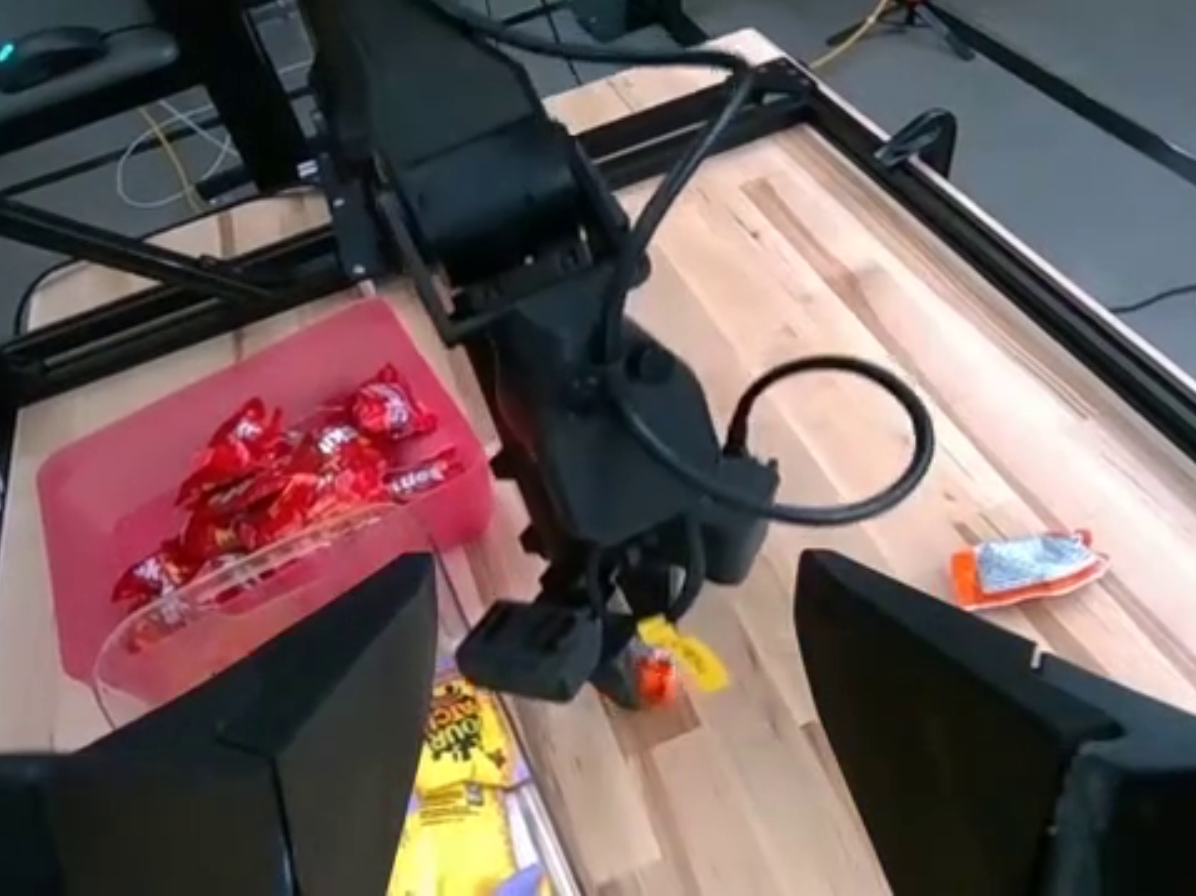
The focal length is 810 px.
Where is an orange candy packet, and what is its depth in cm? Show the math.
Location: (1012, 571)
Edges: (955, 581), (1105, 556)
Size in the image = √((1105 - 955)² + (581 - 556)²) = 152 px
Physical size ≈ 7.9 cm
Depth = focal length · physical size / size in the image = 810 · 7.9 / 152 = 42.1 cm
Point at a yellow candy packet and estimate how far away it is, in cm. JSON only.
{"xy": [471, 757], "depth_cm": 41.2}
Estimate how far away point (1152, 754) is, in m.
0.056
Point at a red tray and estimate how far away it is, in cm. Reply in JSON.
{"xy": [111, 479], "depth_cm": 54.3}
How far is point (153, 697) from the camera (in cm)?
45.0
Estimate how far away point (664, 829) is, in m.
0.388
